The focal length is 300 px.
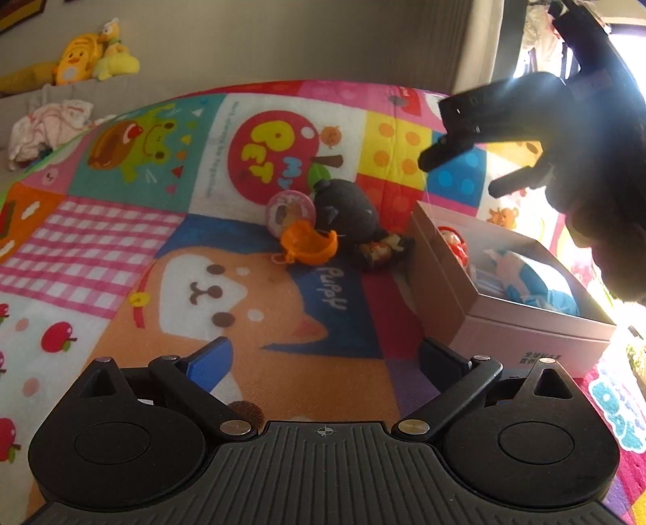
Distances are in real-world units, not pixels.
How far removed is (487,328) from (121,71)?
131.4 cm

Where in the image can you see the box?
[525,339]

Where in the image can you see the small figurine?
(382,250)

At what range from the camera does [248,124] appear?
353 millimetres

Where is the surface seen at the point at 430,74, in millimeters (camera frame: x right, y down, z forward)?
(295, -527, 672)

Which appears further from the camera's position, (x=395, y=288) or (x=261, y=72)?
(x=261, y=72)

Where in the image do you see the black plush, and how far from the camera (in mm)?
[347,212], 300 mm

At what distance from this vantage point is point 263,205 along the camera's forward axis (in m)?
0.36

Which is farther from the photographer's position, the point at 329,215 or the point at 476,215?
the point at 476,215

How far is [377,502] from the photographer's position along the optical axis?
40 millimetres

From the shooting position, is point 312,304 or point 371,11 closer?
point 312,304

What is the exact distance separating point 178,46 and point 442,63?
100.9 cm

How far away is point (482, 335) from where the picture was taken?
18.3 cm

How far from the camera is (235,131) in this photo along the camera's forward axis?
349 millimetres

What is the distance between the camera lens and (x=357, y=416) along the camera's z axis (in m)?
0.16

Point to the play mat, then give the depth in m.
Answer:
(250,291), 0.242 m

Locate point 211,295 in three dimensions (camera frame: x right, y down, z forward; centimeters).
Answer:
(-8.8, 2.3, 22.6)

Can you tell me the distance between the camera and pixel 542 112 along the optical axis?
117 millimetres

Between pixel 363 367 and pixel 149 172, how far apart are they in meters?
0.34

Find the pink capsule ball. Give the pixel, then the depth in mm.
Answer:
[290, 211], 313 mm

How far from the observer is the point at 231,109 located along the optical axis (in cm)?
35.3
